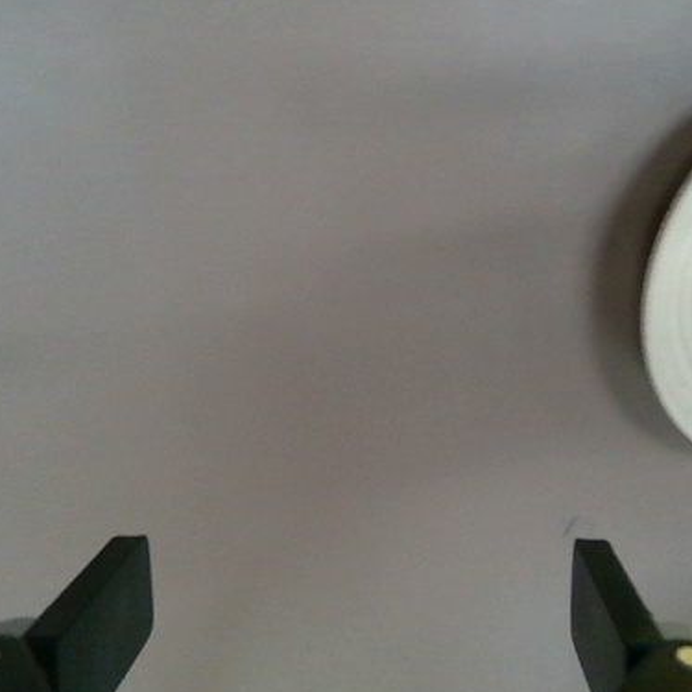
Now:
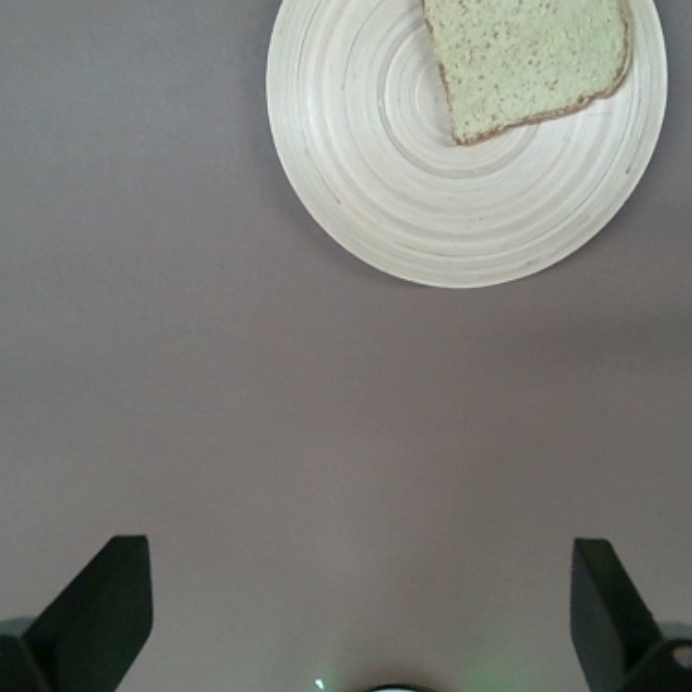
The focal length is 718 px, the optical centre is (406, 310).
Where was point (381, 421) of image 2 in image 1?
hidden
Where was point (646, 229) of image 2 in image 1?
[374, 325]
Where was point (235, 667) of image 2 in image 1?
out of view
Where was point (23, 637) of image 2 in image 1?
on the gripper
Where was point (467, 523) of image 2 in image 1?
[199, 685]
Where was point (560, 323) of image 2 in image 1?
[281, 446]
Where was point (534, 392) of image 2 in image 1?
[260, 527]
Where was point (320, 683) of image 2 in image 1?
out of view
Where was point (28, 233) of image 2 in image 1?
out of view
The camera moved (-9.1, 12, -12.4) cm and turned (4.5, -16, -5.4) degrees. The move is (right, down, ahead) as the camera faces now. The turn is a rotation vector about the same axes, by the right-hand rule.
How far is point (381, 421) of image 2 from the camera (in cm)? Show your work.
Same point in image 1: hidden, so can't triangulate
Estimated depth ≈ 64.6 cm
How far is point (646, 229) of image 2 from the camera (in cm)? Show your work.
Same point in image 1: (374, 325)
Lens distortion: small
With the camera's turn undone = (374, 325) rotated by (-4.5, 16, 5.4) degrees = (574, 390)
Disparity in y = 390 - 229 = 161 px
Pixels from centre = 390 - 310 = 80 px
Depth = (focal length × move down - pixels from centre × move ahead) / disparity = (718 × 12 - 80 × (-12.4)) / 161 = (8616 - (-992)) / 161 = 9608 / 161 = 59.7 cm
